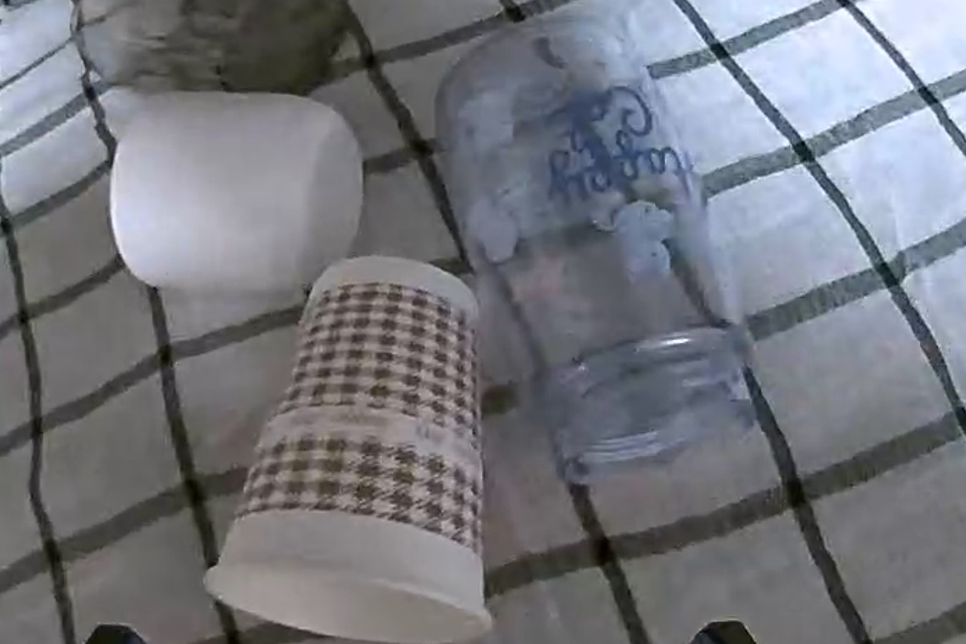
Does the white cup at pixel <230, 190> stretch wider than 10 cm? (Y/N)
N

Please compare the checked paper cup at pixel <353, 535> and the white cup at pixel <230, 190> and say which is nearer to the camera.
checked paper cup

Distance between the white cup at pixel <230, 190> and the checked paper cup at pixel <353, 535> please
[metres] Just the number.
0.117

